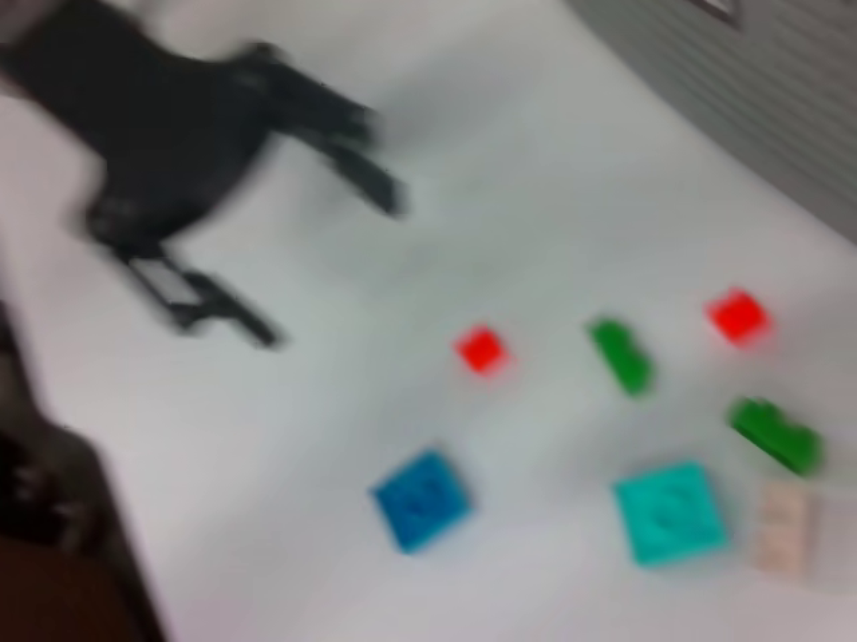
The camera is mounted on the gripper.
How wide is the green block seen at <790, 442> where the fingers would close on it in meters? Just the number.
0.014
In the real world, how wide is the dark red block seen at <739, 317> in meters? Just the number.
0.017
